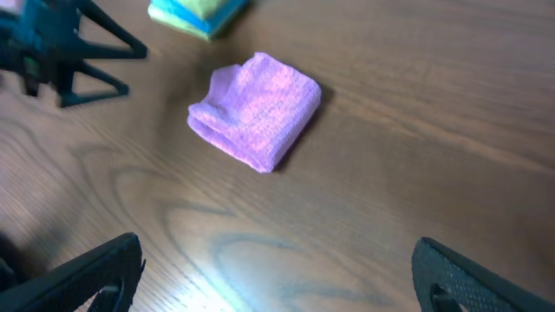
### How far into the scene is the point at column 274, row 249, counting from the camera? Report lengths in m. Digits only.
0.318

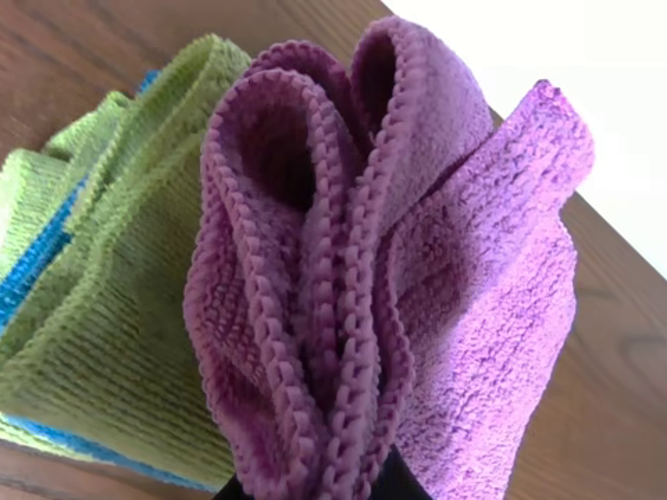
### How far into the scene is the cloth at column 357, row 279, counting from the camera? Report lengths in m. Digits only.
0.067

